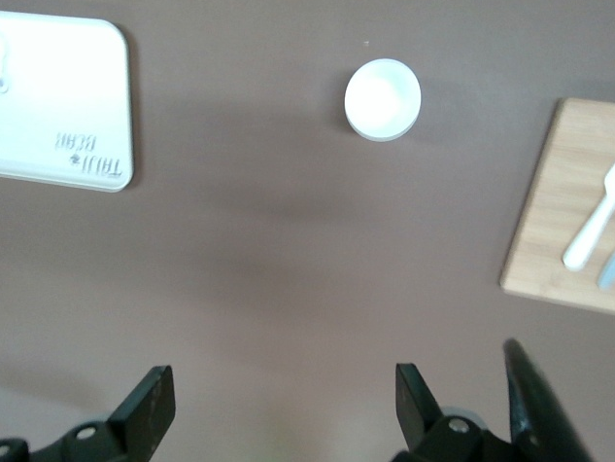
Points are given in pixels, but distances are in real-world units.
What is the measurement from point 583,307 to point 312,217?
37.1 cm

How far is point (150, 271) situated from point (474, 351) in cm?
49.5

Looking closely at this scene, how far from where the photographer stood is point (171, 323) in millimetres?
605

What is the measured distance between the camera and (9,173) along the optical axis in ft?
1.889

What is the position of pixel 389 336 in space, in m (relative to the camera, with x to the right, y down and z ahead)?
(0.118, 0.152, 0.543)

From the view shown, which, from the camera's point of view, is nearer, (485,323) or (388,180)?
(388,180)

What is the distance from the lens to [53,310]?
641 mm

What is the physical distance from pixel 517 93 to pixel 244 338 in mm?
497

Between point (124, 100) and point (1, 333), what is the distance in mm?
506

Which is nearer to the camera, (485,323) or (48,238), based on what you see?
(485,323)

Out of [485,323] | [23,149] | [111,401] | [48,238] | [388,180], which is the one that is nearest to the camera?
[388,180]

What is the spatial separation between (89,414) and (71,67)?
1.987 ft

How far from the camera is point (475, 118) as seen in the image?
441 mm

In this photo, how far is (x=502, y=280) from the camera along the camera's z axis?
0.486 metres

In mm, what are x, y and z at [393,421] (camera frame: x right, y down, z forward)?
(136, 299, 584)

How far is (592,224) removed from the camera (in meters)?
0.438

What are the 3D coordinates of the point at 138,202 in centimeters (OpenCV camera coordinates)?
(-24.8, -4.1, 55.2)

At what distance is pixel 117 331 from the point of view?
629 mm

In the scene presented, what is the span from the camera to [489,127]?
44.1 cm

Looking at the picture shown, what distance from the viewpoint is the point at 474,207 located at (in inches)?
18.50

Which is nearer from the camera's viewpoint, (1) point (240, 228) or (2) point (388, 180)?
(2) point (388, 180)

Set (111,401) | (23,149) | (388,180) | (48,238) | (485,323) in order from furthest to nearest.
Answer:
1. (111,401)
2. (48,238)
3. (23,149)
4. (485,323)
5. (388,180)

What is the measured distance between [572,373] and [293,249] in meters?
0.420
